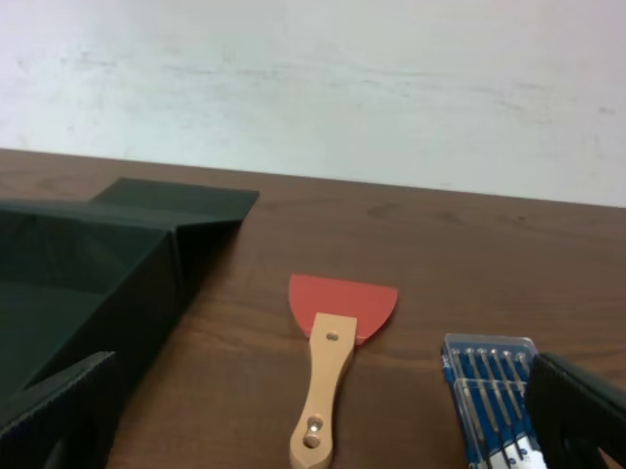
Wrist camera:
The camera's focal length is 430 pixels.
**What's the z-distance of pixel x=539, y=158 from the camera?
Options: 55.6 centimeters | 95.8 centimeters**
55.6 centimeters

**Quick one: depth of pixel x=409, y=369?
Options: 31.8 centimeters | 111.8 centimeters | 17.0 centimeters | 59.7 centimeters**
31.8 centimeters

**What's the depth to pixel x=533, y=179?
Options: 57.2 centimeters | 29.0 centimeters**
57.2 centimeters

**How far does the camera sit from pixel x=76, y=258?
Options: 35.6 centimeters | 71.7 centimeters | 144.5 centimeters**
35.6 centimeters

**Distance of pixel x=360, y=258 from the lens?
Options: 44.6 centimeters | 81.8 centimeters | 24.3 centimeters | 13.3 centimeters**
44.6 centimeters

